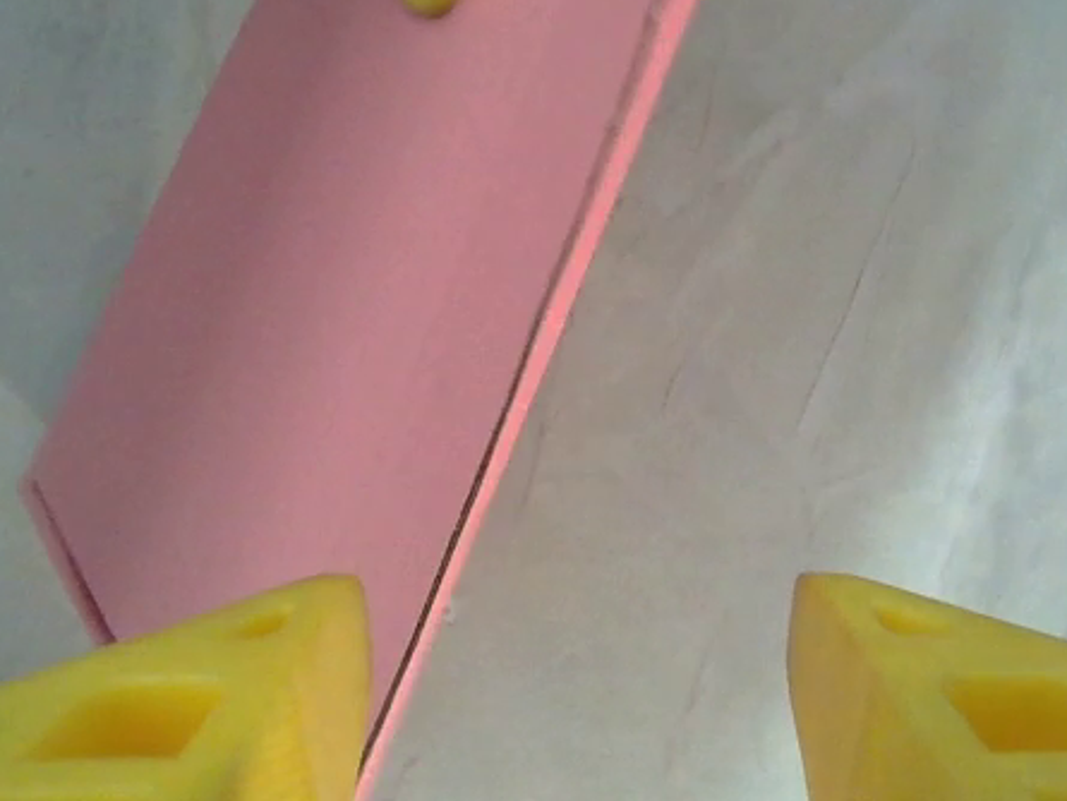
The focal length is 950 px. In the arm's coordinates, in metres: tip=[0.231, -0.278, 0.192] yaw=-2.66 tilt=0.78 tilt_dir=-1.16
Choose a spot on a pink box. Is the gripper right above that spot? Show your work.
Pink box: pixel (310, 370)
Going straight down, the gripper lands at: (533, 605)
Gap right in the image: about -0.043 m
Gap up in the image: about 0.041 m
Image right, in the arm's axes = (cos(yaw), sin(yaw)) = (cos(-2.66), sin(-2.66)) = (-0.886, -0.463)
Image up, in the arm's axes = (-sin(yaw), cos(yaw)) = (0.463, -0.886)
Move = gap right * image right + gap up * image up = -0.043 * (-0.886, -0.463) + 0.041 * (0.463, -0.886) = (0.057, -0.016) m
New position = tip + move = (0.231, -0.278) + (0.057, -0.016) = (0.288, -0.294) m
Length of the move = sqrt(0.057^2 + (-0.016)^2) = 0.059 m
Lined up (within 0.02 m)? 0.059 >= 0.02, so no
